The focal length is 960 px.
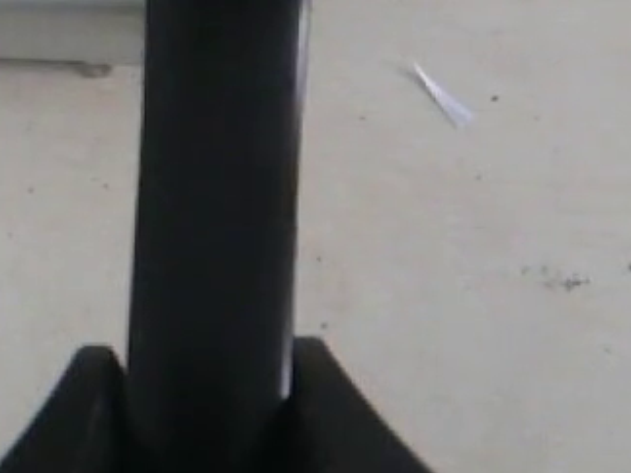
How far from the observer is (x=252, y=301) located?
0.327 ft

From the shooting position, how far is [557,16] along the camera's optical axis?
17.4cm

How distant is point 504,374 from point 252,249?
3.19 inches

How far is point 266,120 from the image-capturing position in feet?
0.328

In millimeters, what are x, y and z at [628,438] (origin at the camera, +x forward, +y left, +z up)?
(169, -50, -32)

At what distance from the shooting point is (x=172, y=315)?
99 mm

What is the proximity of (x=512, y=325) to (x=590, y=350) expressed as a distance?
0.013 meters

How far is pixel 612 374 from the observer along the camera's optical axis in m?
0.170

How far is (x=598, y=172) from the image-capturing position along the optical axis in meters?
0.172

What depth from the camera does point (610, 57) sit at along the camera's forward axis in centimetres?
17.4

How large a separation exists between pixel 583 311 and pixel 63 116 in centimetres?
9.5

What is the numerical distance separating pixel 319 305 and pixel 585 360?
4.4 centimetres

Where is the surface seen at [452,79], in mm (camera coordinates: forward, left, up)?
(172, -24, 28)

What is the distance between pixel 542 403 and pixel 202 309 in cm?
8.7

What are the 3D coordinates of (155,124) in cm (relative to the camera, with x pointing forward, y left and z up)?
(10.0, 1.7, 1.2)

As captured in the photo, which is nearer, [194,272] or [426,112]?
[194,272]

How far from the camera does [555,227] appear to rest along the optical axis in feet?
0.561

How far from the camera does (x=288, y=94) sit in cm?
10.1

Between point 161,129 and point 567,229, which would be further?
point 567,229

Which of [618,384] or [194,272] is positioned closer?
[194,272]
